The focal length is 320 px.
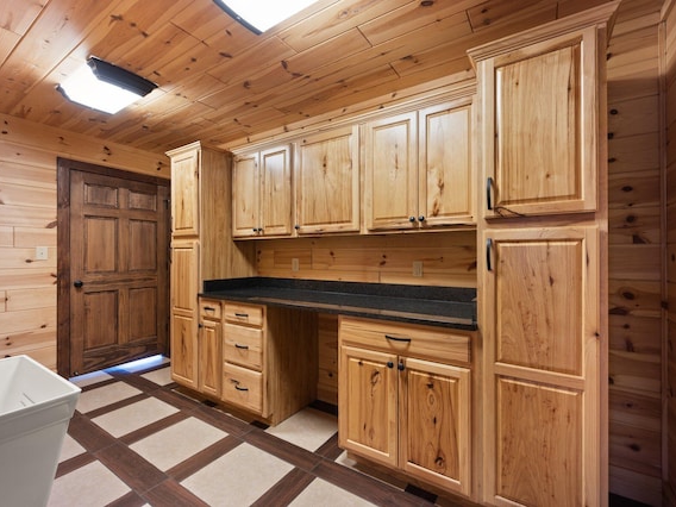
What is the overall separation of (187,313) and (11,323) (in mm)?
1499

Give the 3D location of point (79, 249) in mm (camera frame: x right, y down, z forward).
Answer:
(-2526, -41, 3218)

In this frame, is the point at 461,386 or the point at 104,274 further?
the point at 104,274

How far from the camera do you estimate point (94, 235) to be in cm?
333

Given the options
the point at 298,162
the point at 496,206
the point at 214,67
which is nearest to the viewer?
the point at 496,206

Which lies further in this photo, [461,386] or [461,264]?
[461,264]

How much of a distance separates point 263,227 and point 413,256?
49.4 inches

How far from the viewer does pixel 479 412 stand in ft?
4.83

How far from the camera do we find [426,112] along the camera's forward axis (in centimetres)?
190

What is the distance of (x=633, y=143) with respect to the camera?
1546 mm

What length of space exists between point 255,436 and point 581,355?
1.98 m

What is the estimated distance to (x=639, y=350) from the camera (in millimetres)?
1535

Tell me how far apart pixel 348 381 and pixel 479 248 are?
1042 mm

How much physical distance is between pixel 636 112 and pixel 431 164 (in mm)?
998

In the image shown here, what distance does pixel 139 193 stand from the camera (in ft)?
12.0

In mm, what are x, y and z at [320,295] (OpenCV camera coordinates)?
(-130, 329, 2502)

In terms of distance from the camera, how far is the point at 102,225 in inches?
133

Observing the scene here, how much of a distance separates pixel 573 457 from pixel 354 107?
2432mm

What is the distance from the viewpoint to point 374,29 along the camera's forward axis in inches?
65.0

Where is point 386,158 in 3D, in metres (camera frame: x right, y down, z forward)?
(0.31, -0.61, 2.06)

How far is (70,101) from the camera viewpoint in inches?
99.9

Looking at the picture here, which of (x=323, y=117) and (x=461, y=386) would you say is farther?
(x=323, y=117)

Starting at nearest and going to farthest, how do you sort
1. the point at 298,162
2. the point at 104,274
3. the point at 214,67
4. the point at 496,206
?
the point at 496,206
the point at 214,67
the point at 298,162
the point at 104,274
